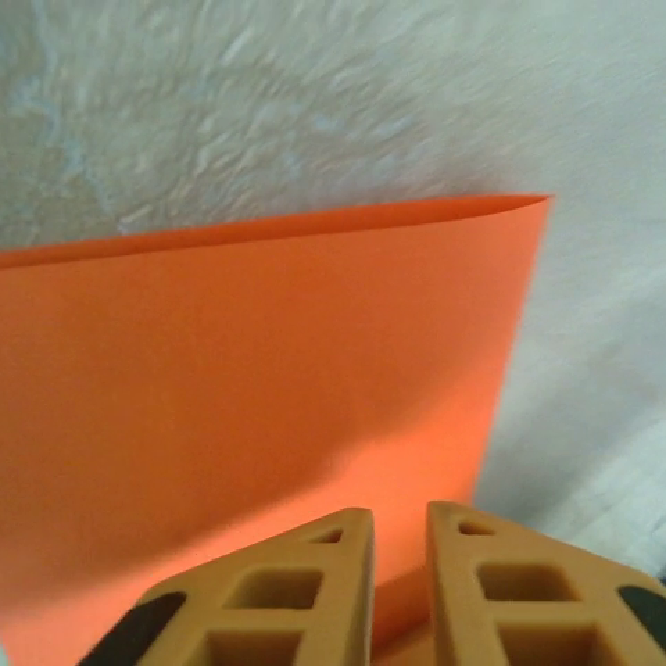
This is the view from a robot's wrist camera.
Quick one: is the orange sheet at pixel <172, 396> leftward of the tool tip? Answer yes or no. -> yes
